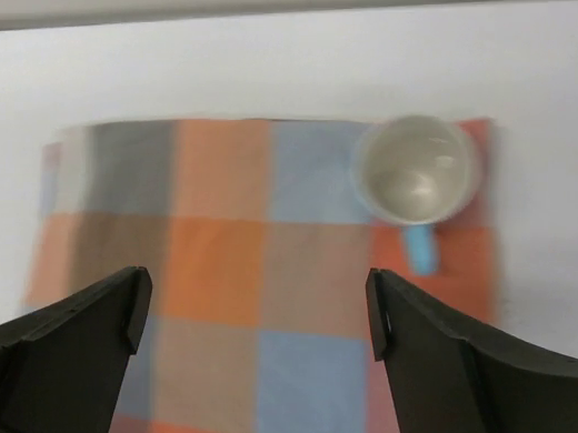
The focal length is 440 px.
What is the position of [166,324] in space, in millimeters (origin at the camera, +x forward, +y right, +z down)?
(427, -122, 108)

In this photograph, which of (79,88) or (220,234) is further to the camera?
(79,88)

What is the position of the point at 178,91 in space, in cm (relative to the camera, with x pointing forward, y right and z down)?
(47.1, -12.1, -13.6)

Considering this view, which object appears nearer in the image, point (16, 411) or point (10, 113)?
point (16, 411)

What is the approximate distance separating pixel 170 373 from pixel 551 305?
1.144 ft

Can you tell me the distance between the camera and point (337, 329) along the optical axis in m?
0.394

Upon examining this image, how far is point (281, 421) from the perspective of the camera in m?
0.392

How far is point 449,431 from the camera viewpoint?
0.285ft

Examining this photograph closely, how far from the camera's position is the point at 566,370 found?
0.067 m

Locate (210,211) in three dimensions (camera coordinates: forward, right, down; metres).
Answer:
(0.436, -0.079, -0.005)

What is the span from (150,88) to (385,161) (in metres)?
0.280

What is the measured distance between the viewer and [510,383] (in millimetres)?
65

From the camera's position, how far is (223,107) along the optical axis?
1.500 feet

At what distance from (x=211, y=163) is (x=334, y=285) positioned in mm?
173

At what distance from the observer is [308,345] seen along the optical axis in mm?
397

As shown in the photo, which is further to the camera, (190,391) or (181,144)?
(181,144)

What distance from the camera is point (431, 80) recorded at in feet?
1.379

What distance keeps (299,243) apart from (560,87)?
27.4cm

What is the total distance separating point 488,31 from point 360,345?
317 mm

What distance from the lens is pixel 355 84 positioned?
0.434 meters

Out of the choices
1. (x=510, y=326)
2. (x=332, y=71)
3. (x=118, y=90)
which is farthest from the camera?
(x=118, y=90)

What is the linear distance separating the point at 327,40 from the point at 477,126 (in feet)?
0.558

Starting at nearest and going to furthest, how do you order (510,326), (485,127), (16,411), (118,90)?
(16,411) < (510,326) < (485,127) < (118,90)
